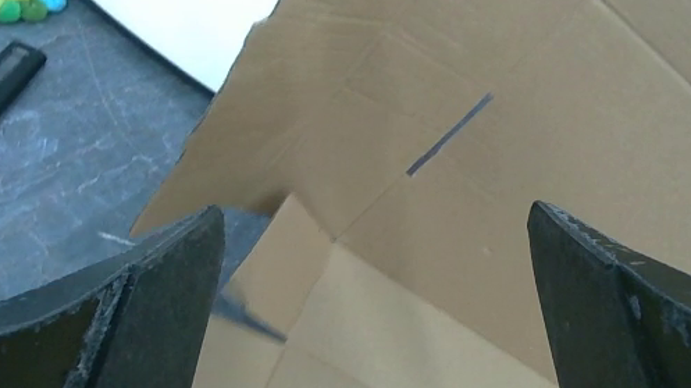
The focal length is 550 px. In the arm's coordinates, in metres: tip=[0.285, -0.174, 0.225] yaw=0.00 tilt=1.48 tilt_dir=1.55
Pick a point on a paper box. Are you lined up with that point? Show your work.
Paper box: at (431, 15)
Going straight down, the gripper lands at: (274, 360)
Gap right in the picture ≈ 0.026 m
Gap up in the picture ≈ 0.100 m
Picture right, in the arm's axes = (cos(yaw), sin(yaw)) = (cos(0.00), sin(0.00)) = (1.000, 0.000)
Picture up, in the arm's axes = (-sin(yaw), cos(yaw)) = (0.000, 1.000)
Move = gap right × picture right + gap up × picture up = 0.026 × (1.000, 0.000) + 0.100 × (0.000, 1.000) = (0.026, 0.100) m
Goal = tip + move = (0.285, -0.174) + (0.026, 0.100) = (0.311, -0.074) m
Distance to move = √(0.026² + 0.100²) = 0.103 m
Lined up (within 0.02 m)? 0.103 ≥ 0.02, so no
